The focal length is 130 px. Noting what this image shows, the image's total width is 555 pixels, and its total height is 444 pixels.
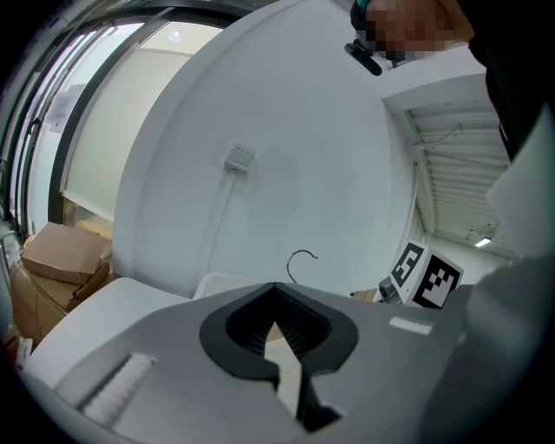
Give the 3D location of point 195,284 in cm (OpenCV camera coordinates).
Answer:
(-31.7, 25.5, 43.7)

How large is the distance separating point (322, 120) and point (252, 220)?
58.9 centimetres

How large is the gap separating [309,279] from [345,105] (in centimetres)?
103.8

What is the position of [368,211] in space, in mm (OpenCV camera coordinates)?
(633, -62, 787)

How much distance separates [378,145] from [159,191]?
51.44 inches

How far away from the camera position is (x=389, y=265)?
3.915 ft

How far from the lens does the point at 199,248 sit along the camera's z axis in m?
0.427

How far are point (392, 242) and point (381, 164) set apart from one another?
0.834 m

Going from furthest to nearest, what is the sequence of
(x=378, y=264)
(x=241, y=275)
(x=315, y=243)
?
(x=378, y=264) > (x=315, y=243) > (x=241, y=275)

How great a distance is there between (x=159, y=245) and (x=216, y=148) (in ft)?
1.297

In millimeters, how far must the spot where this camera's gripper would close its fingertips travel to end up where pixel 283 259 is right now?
472

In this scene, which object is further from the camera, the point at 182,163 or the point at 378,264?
the point at 378,264

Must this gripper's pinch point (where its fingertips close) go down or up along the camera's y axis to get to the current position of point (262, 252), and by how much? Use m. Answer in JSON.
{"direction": "down", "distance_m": 0.080}

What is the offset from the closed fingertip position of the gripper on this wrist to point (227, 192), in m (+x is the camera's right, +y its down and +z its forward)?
(-0.179, -0.152, 0.328)

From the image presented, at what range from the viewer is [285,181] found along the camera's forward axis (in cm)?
51.4

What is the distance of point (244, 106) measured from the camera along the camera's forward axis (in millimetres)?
398

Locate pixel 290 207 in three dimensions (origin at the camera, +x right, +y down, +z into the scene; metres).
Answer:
(0.061, -0.052, 0.541)

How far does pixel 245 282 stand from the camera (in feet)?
0.797

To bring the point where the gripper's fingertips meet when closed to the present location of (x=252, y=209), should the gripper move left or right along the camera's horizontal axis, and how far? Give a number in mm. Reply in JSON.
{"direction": "left", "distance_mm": 96}

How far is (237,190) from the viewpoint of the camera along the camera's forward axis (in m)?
0.450

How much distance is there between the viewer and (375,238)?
0.900 metres

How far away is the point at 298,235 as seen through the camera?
1.892 feet

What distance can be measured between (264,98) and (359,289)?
4.706ft

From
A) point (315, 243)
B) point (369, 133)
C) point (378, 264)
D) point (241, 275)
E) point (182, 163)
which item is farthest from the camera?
point (378, 264)

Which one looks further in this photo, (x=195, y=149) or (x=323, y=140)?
(x=323, y=140)

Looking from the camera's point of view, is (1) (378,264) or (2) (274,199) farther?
(1) (378,264)

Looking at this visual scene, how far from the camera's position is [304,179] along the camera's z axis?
54.5cm
